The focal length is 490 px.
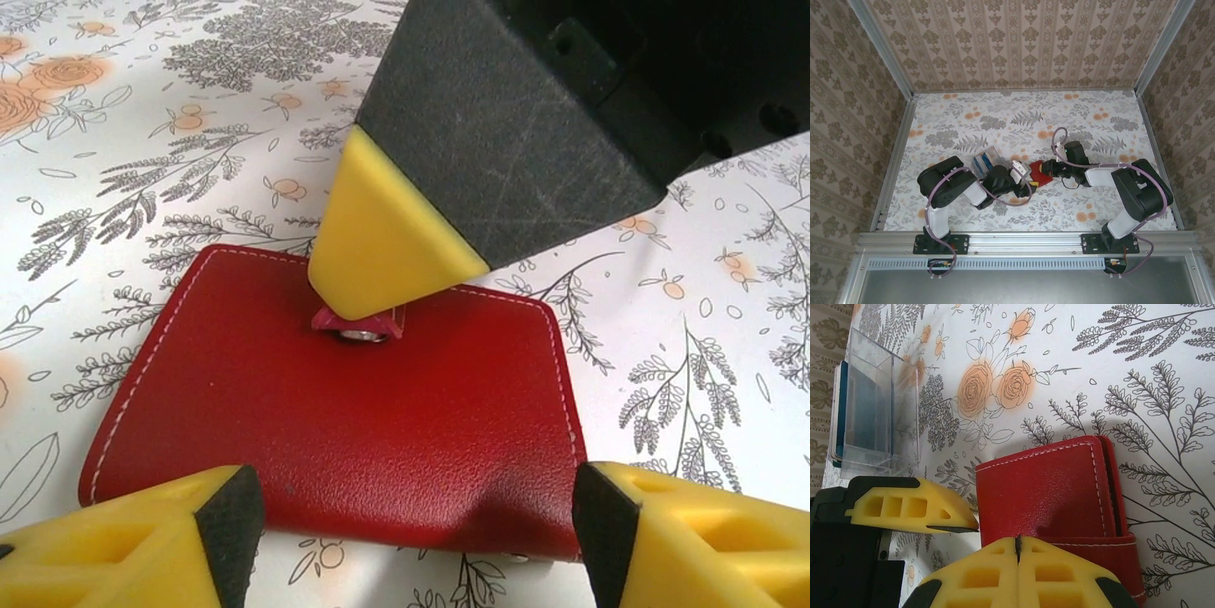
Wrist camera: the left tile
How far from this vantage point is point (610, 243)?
19.7cm

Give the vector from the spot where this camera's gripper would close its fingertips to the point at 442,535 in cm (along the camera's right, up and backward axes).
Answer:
(0.5, -1.4, -0.8)

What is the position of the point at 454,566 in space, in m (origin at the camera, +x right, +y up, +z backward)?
(0.010, -0.058, -0.109)

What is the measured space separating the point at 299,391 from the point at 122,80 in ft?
0.646

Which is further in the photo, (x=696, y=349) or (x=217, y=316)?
(x=696, y=349)

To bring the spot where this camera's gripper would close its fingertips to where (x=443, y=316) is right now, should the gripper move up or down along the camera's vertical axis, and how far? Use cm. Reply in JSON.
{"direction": "up", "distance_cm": 3.1}

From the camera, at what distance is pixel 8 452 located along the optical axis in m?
0.111

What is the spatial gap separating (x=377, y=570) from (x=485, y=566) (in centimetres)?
2.4

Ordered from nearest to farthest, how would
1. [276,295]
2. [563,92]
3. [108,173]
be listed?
[563,92] < [276,295] < [108,173]

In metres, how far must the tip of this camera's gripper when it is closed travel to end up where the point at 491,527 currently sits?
0.023

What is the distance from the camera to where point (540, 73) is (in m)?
0.083

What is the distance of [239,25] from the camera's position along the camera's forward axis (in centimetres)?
28.3

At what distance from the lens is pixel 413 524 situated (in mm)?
102

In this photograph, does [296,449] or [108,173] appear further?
[108,173]

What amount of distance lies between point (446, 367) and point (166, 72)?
0.692ft

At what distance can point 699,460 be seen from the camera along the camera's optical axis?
13.7 cm

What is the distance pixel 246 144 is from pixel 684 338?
0.184 meters

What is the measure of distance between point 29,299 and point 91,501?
74mm

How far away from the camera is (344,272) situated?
0.102 meters

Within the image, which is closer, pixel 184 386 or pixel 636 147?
pixel 636 147

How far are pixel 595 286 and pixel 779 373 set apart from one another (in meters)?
0.066

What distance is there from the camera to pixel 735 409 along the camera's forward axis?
15.1cm

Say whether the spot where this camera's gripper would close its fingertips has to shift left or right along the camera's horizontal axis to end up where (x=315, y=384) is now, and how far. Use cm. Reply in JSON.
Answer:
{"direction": "left", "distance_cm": 2.4}

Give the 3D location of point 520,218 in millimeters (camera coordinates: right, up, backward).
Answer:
(19, 15, -86)

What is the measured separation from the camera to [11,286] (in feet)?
0.463

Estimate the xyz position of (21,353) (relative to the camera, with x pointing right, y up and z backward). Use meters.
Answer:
(-0.102, -0.013, -0.128)

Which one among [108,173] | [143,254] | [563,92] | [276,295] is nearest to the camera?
[563,92]
